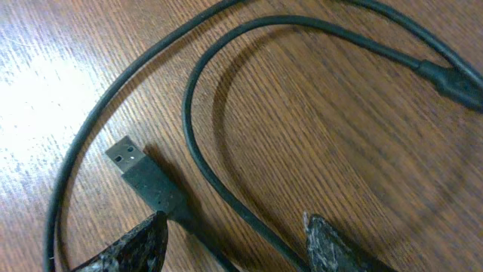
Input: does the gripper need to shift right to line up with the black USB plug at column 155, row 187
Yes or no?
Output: No
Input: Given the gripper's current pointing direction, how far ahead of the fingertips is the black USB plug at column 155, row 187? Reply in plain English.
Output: The axial distance from the jaws to the black USB plug at column 155, row 187 is 13 millimeters.
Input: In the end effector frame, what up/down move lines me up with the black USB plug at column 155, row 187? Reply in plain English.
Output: To bring the jaws onto the black USB plug at column 155, row 187 vertically in the wrist view, the gripper should travel 8 millimeters up.
